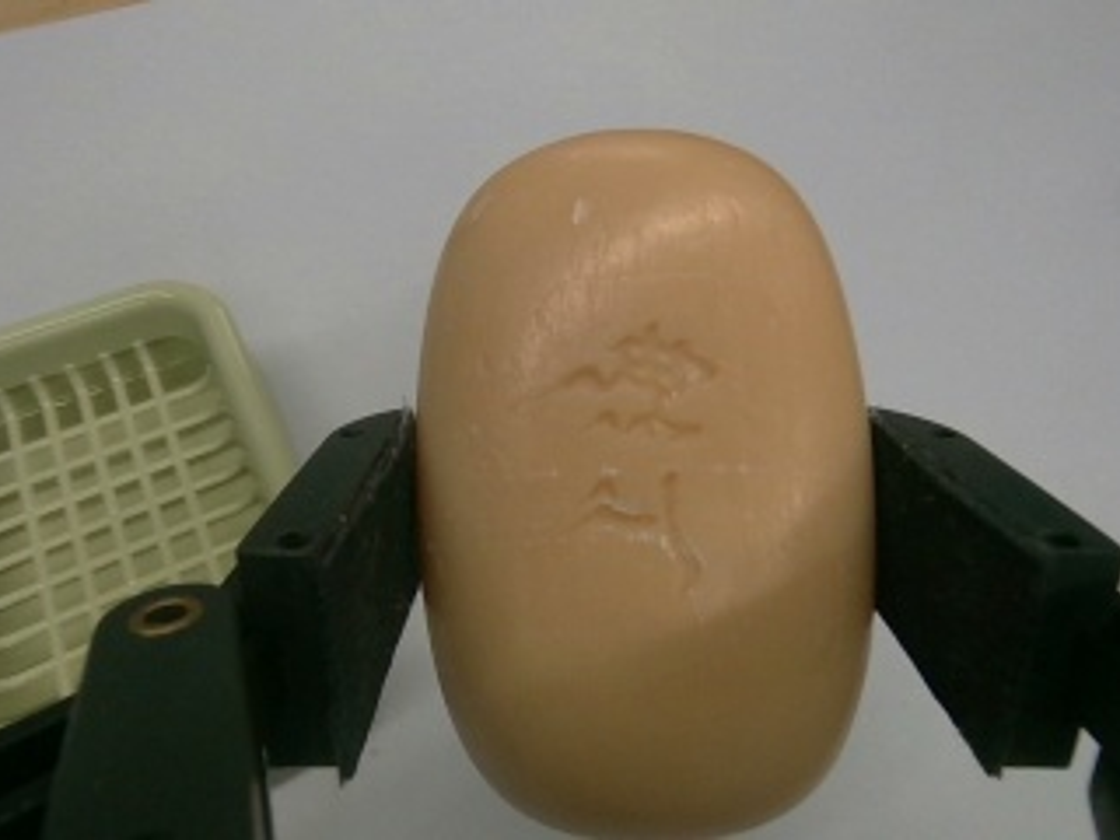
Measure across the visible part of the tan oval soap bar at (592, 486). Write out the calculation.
True size ≈ 5.2 cm
Edge pixels: (420, 494), (868, 475)
Apparent size = √((868 - 420)² + (494 - 475)²) = 448 px
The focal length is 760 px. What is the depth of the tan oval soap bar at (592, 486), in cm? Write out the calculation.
Distance from the camera = focal length × true size / apparent size = 760 × 5.2 / 448 = 8.8 cm
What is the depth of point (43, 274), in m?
0.241
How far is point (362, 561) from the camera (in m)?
0.075
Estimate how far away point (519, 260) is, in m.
0.087
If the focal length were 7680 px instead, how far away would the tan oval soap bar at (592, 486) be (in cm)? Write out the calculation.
Distance from the camera = focal length × true size / apparent size = 7680 × 5.2 / 448 = 89.1 cm
